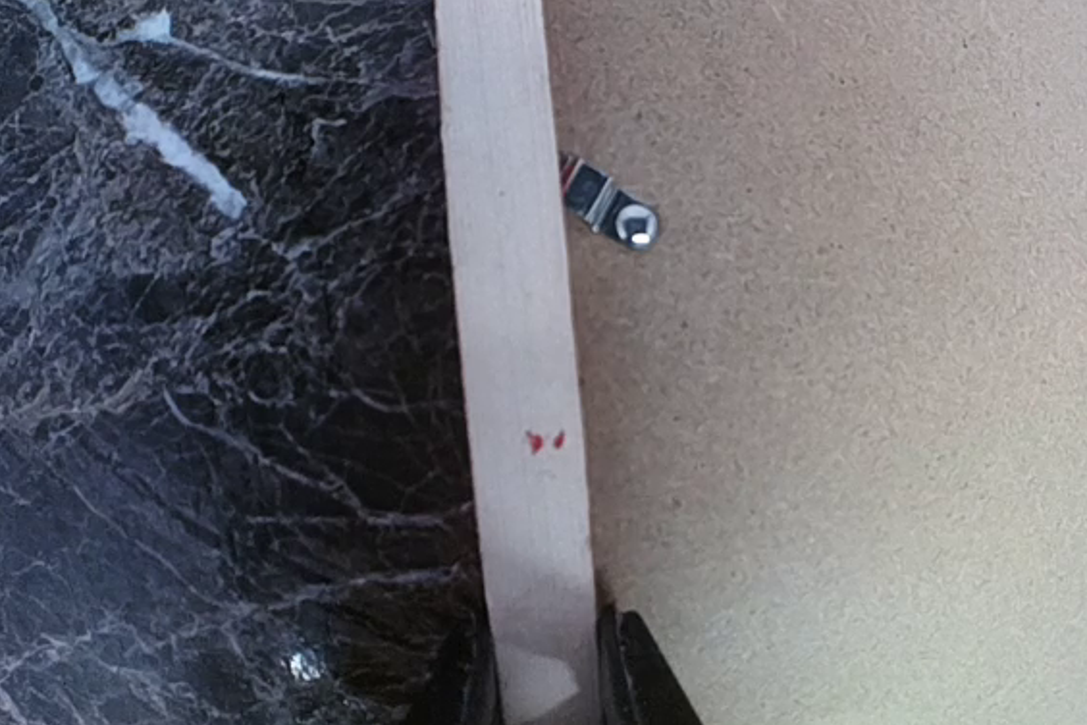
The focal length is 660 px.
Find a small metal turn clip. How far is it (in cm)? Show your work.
Position in the image: (596, 201)
Edge pixels: (561, 173), (654, 244)
Apparent size = √((654 - 561)² + (244 - 173)²) = 117 px
True size ≈ 1.9 cm
Depth = focal length × true size / apparent size = 660 × 1.9 / 117 = 10.7 cm
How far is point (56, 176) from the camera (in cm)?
9.9
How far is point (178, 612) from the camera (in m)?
0.10
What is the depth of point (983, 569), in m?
0.11
